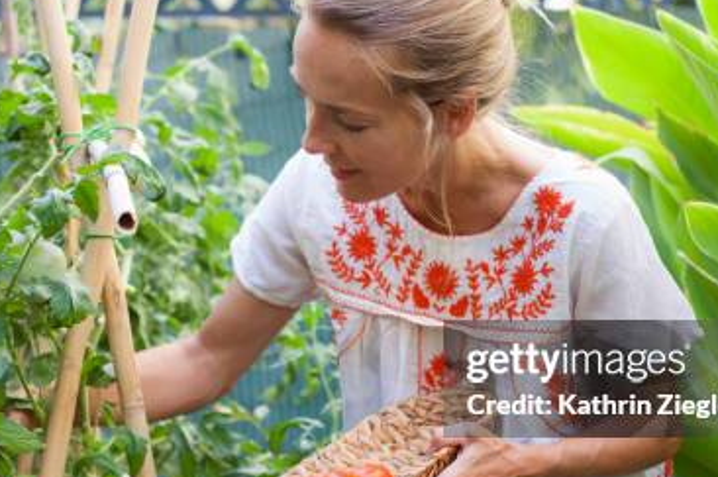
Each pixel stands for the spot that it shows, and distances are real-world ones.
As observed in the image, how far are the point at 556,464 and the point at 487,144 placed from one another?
0.36m

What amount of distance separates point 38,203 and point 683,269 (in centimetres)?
99

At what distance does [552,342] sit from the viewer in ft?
5.84

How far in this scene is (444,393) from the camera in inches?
70.6

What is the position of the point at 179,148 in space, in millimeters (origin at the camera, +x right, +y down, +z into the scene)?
(-243, -122, 2208)

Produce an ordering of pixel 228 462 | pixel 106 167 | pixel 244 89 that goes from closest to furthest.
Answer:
pixel 106 167, pixel 228 462, pixel 244 89

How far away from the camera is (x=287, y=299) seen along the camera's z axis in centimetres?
193

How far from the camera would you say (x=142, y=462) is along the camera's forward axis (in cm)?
165

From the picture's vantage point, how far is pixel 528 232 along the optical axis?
1769mm

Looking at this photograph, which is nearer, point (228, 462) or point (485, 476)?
point (485, 476)

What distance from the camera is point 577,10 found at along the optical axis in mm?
2323

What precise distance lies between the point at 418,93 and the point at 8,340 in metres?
0.48

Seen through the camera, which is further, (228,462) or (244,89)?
(244,89)

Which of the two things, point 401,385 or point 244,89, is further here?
point 244,89

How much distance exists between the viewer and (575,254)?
1.75 m

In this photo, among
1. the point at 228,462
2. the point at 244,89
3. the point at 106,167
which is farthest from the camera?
the point at 244,89

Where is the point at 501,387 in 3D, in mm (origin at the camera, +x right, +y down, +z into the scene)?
(157, 165, 1802)

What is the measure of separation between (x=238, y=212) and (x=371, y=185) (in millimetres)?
921

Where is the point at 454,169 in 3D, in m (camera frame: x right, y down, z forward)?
(0.10, -0.07, 1.78)

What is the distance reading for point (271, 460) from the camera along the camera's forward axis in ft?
6.80

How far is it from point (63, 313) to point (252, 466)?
2.12 feet

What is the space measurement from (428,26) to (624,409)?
474 mm

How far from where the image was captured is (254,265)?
1.91 m
